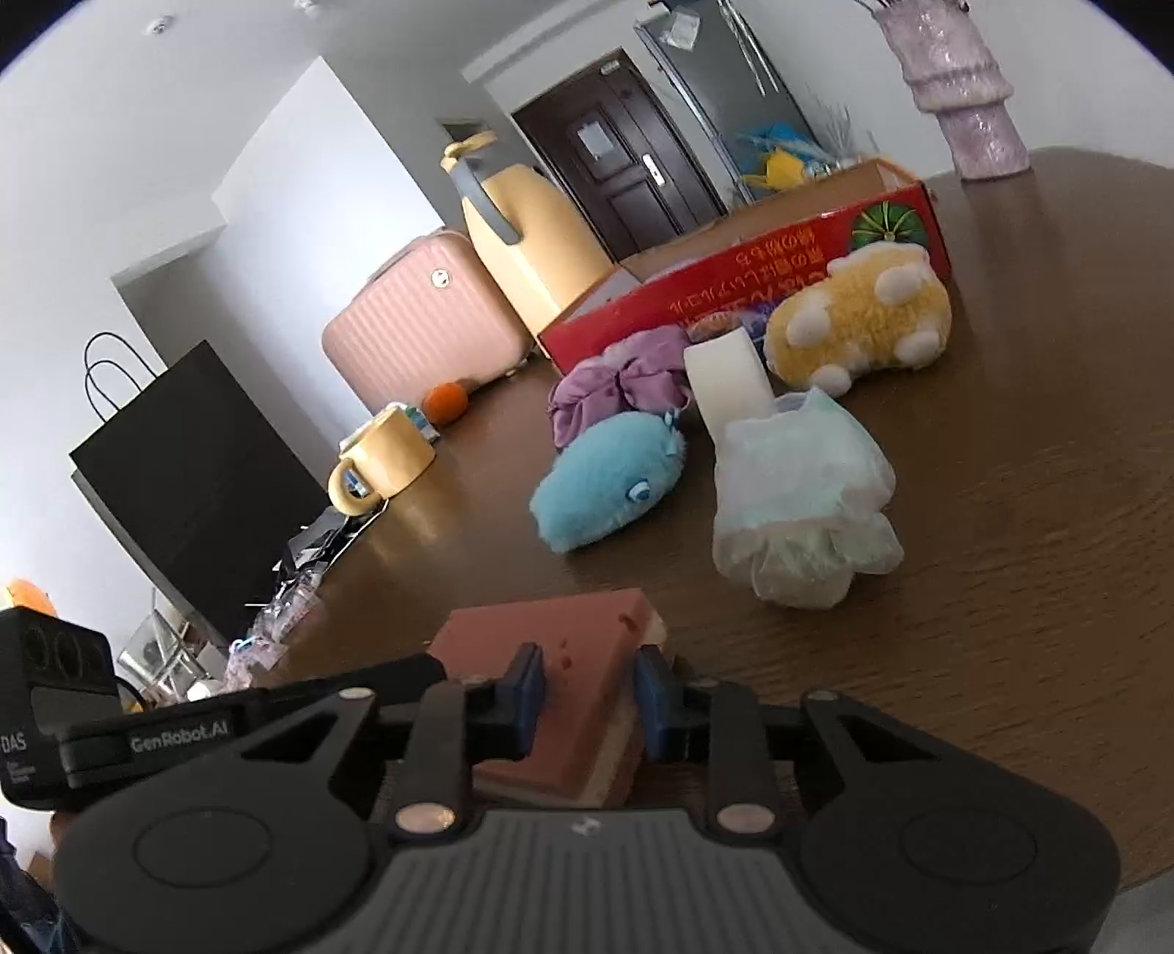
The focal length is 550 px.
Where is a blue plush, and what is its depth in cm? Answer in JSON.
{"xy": [625, 461], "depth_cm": 26.0}
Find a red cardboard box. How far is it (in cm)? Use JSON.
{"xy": [756, 256], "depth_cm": 33.3}
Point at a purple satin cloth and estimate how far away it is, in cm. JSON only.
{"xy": [637, 372], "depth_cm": 31.4}
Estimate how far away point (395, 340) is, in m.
0.746
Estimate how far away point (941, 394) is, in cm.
21.0
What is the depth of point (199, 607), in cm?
52.7
